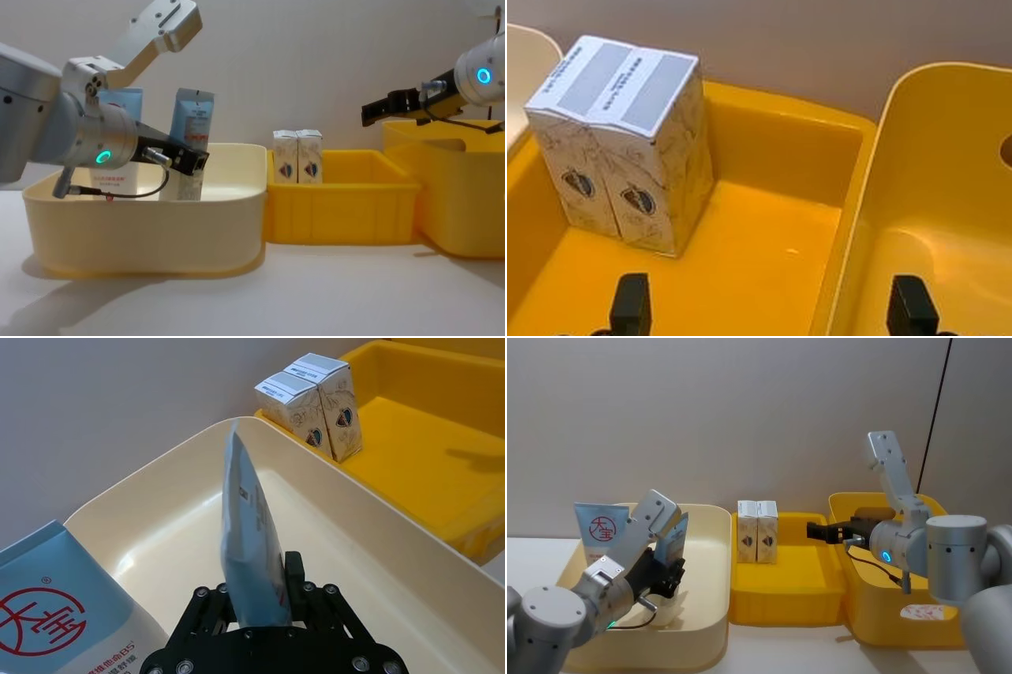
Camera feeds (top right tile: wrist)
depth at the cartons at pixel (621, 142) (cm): 26.9
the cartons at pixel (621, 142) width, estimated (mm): 100
